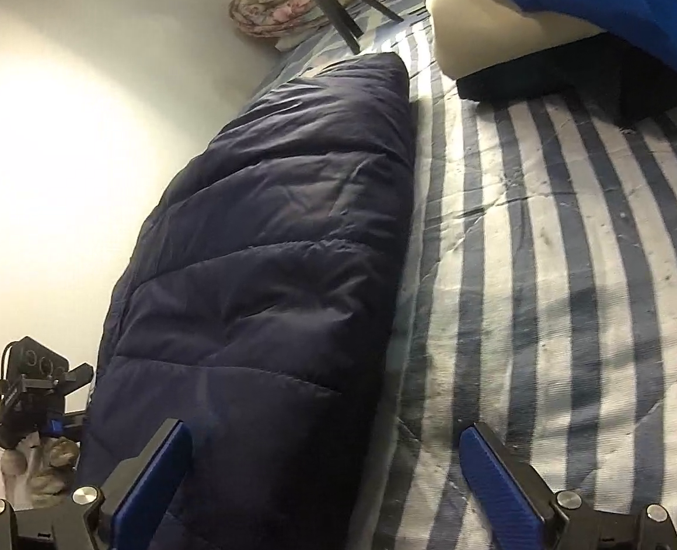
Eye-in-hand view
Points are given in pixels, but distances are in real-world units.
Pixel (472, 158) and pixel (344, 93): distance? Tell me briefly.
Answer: The distance from pixel (472, 158) to pixel (344, 93) is 9.3cm.
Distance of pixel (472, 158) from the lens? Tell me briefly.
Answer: Pixel (472, 158) appears at a camera distance of 17.9cm.
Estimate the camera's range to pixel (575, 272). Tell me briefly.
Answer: The camera's distance to pixel (575, 272) comes out to 10.5cm.
